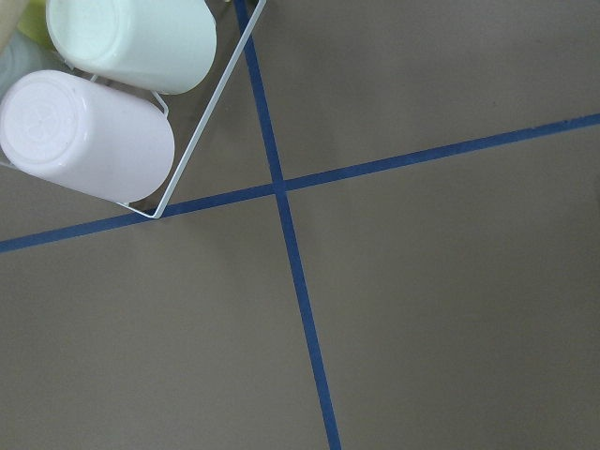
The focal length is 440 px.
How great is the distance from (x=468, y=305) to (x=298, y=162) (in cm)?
19.6

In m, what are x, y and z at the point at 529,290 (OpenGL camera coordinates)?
(0.203, -0.055, -0.386)

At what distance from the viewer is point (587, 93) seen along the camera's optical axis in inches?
15.45

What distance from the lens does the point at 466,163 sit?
390mm

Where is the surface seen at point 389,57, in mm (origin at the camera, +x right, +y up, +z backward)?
(80, 153, -393)

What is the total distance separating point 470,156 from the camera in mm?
390

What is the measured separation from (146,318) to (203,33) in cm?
24.0

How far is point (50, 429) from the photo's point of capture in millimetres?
380

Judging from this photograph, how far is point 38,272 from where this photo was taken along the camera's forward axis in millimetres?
385

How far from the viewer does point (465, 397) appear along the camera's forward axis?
15.07 inches

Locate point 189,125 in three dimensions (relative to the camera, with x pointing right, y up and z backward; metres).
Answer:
(-0.099, 0.091, -0.389)

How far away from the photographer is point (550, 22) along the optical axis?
395mm

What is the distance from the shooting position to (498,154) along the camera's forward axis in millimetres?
390

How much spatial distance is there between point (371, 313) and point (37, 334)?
0.295 metres

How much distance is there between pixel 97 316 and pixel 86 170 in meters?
0.191

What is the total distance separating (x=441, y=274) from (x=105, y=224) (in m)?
0.301

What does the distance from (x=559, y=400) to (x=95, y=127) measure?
42.3 centimetres

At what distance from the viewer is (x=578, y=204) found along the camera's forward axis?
389 mm
